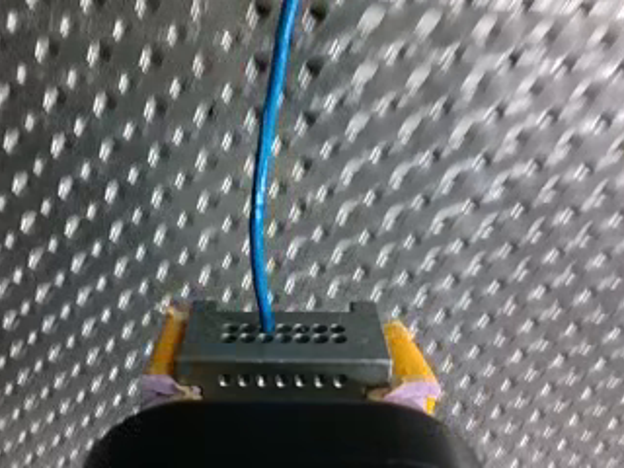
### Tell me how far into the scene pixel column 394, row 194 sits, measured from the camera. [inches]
10 inches.

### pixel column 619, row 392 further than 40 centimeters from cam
No.

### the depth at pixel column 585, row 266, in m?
0.26 meters.

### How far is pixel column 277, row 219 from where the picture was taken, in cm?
25 centimeters.

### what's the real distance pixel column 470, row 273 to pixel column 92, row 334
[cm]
19 centimeters.

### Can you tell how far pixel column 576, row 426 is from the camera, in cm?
31 centimeters.

